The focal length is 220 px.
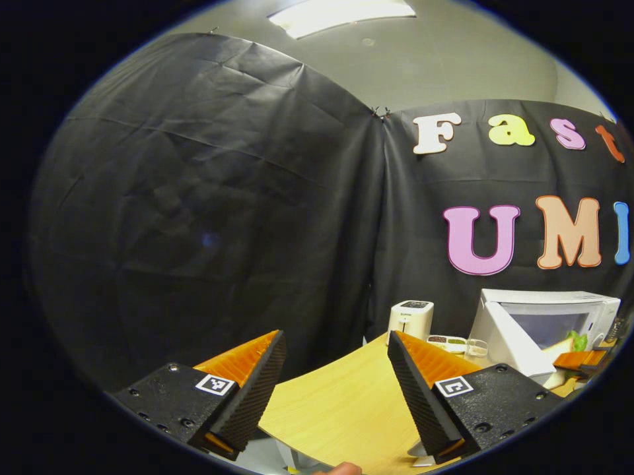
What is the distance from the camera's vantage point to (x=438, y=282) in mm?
725

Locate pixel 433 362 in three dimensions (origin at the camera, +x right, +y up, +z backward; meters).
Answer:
(0.059, -0.075, -0.080)

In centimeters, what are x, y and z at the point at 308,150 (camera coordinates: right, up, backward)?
(-3.7, 34.2, -67.8)

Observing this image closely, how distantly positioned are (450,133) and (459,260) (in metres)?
0.70

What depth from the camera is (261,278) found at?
0.55m

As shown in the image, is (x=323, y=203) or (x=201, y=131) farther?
(x=323, y=203)

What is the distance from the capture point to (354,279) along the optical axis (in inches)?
32.50

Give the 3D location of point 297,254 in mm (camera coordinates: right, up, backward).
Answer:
(-59, -57, -631)

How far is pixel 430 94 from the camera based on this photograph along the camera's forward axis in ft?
2.88

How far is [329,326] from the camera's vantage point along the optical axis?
717mm

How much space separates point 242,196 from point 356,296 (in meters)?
0.62

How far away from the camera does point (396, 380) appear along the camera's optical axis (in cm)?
35.9

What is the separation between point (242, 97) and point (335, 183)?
490 mm

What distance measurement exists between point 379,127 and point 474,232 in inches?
34.02

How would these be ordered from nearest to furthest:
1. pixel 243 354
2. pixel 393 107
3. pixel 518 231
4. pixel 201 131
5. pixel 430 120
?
pixel 243 354 → pixel 201 131 → pixel 518 231 → pixel 430 120 → pixel 393 107

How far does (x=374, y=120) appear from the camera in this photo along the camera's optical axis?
3.368ft

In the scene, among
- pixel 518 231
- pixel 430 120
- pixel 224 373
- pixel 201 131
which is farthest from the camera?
pixel 430 120

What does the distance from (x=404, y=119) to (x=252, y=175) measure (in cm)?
101.2

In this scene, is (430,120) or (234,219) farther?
(430,120)

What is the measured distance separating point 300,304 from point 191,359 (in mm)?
386

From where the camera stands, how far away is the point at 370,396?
0.989 ft

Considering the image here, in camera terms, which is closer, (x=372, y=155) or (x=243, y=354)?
(x=243, y=354)

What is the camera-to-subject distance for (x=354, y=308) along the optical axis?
0.82 metres
